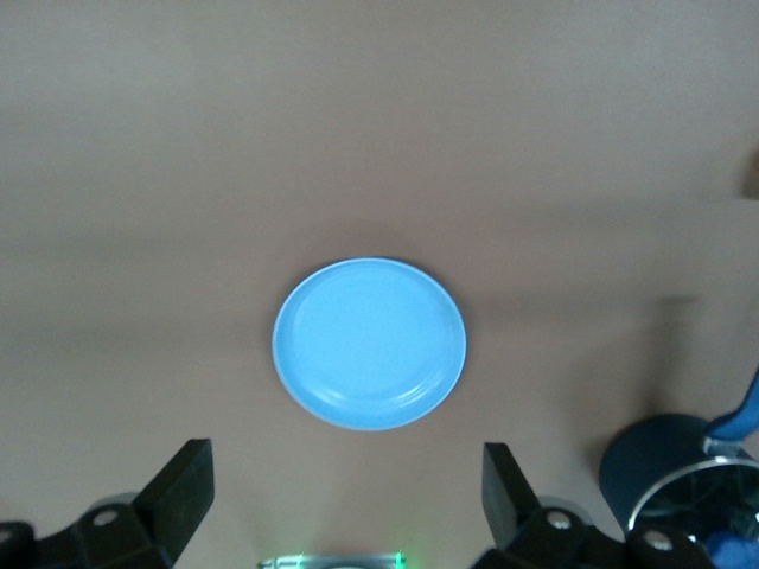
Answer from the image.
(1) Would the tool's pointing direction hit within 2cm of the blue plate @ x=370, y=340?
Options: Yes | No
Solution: No
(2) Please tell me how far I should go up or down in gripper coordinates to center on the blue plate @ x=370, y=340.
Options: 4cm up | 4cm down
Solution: 4cm down
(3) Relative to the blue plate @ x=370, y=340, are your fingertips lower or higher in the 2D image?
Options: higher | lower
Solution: lower
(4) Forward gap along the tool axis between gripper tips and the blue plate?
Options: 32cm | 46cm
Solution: 32cm
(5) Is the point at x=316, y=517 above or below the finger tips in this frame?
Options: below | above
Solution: below
